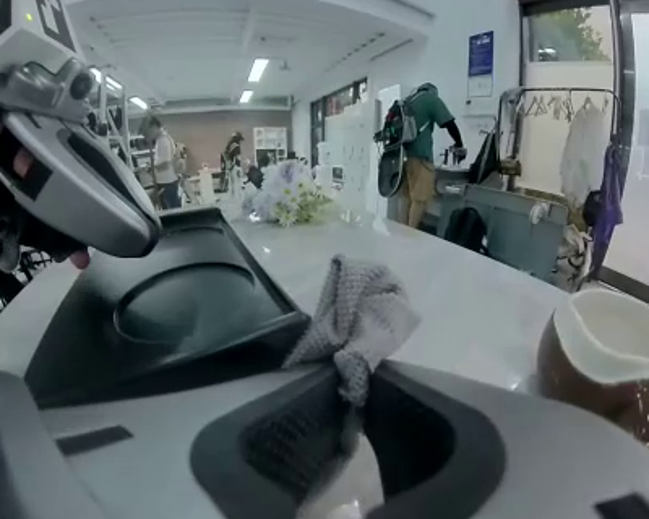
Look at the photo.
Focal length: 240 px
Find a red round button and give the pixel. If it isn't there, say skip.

skip

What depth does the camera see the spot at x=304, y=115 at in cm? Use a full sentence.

The distance between the camera and the spot at x=304, y=115 comes out to 515 centimetres.

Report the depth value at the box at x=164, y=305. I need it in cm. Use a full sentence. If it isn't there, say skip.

The box at x=164, y=305 sits 13 centimetres from the camera.

